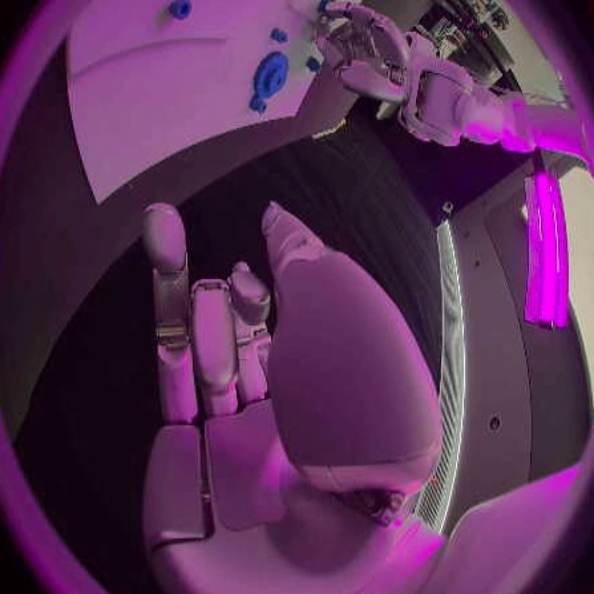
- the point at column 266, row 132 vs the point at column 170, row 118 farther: the point at column 266, row 132
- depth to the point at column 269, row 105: 239 millimeters
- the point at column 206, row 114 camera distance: 159 millimeters
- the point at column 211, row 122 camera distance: 177 millimeters
